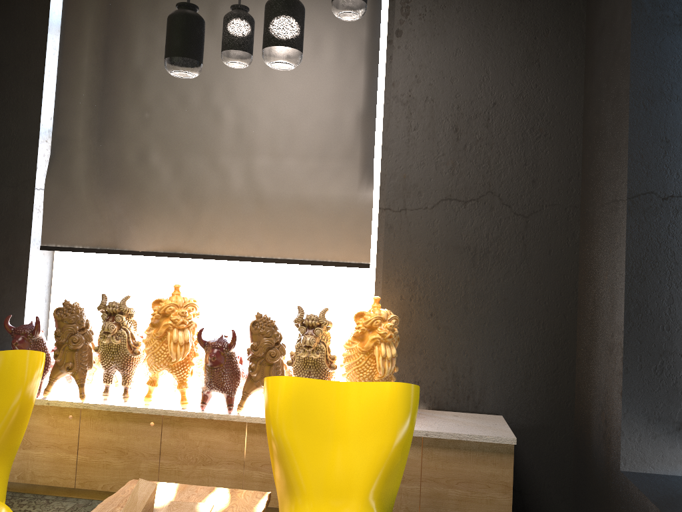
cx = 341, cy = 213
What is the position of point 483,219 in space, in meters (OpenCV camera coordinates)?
(0.83, 0.03, 3.41)

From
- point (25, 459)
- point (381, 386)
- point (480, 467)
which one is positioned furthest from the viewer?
point (25, 459)

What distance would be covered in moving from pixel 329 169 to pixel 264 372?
1.34m

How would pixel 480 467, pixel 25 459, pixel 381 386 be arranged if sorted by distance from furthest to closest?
pixel 25 459 > pixel 480 467 > pixel 381 386

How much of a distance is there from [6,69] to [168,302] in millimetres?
2176

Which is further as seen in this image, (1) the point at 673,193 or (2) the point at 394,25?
(2) the point at 394,25

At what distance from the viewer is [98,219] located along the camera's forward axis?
3861mm

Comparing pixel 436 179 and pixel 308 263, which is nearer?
pixel 436 179

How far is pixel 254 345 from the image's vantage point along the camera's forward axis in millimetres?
3028

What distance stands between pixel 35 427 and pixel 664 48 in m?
3.70

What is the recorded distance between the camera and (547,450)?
3295 millimetres

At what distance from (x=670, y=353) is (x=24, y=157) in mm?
3941

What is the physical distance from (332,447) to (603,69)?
7.59 feet

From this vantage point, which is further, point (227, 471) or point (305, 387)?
point (227, 471)

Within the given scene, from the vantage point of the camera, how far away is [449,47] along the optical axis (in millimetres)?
3489

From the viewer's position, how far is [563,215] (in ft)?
11.1

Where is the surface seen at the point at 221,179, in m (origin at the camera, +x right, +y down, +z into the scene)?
(-0.77, -0.22, 3.79)

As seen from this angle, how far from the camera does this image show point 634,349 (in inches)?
104

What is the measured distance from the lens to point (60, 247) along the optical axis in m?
3.87

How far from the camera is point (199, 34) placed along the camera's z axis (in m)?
1.91

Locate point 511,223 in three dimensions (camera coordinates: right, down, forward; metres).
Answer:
(0.98, 0.06, 3.39)

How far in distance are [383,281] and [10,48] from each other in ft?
9.71

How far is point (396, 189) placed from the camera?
3.47m
